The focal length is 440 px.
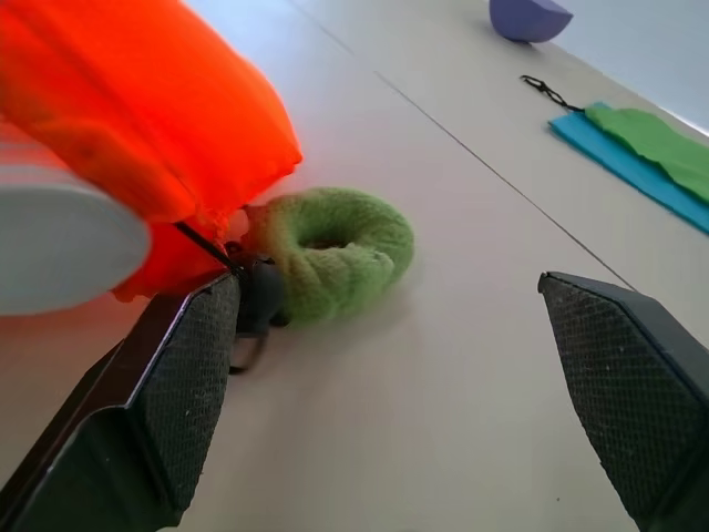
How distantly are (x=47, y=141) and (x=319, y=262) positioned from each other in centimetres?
7.5

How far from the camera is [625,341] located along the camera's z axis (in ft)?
0.230

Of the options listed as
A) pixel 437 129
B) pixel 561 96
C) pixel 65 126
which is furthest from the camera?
pixel 561 96

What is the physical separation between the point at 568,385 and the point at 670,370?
28mm

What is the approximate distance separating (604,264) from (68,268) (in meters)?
0.241

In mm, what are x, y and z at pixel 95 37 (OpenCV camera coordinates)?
(-52, -46, 88)

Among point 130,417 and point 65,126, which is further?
point 65,126

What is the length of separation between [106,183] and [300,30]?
0.294 m

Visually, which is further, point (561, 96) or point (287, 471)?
point (561, 96)

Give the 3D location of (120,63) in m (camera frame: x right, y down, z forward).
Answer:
(-0.049, -0.042, 0.091)

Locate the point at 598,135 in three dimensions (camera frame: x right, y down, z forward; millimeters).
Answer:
(213, -112, 377)

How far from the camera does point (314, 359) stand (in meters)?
0.135

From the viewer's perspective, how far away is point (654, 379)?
64 mm

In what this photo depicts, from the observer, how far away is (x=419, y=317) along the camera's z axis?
0.532ft

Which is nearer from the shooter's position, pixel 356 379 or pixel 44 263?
pixel 44 263

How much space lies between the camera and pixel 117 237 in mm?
86

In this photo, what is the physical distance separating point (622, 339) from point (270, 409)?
0.086 m

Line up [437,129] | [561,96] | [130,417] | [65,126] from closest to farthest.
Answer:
[130,417]
[65,126]
[437,129]
[561,96]

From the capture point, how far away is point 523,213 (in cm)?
24.3

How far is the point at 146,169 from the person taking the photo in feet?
0.274

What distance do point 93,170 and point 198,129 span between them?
0.113 feet

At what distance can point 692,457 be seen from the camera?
2.27 inches

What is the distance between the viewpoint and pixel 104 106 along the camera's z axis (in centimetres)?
8.5
